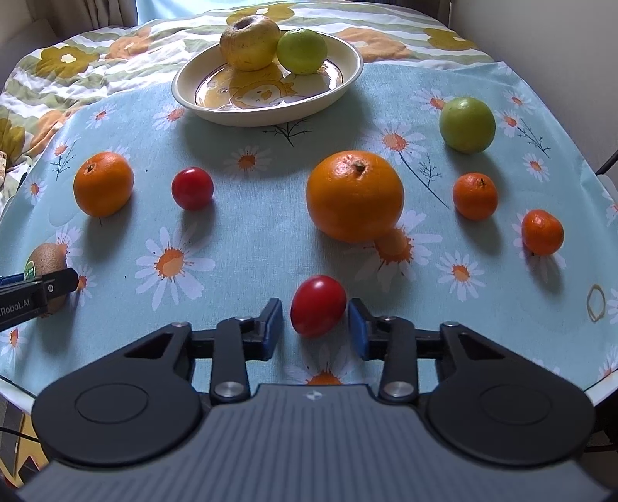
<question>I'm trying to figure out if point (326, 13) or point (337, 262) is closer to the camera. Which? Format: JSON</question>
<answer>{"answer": "point (337, 262)"}</answer>
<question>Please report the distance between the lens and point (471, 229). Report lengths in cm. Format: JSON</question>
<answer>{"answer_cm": 19.1}</answer>
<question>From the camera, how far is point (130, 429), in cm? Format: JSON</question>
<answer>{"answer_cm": 3.7}</answer>
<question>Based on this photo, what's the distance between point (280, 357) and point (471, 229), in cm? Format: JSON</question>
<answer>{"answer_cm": 15.9}</answer>
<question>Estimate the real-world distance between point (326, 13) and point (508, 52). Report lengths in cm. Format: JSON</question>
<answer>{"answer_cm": 70.0}</answer>
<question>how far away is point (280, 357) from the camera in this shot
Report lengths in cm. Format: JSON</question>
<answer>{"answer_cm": 15.2}</answer>
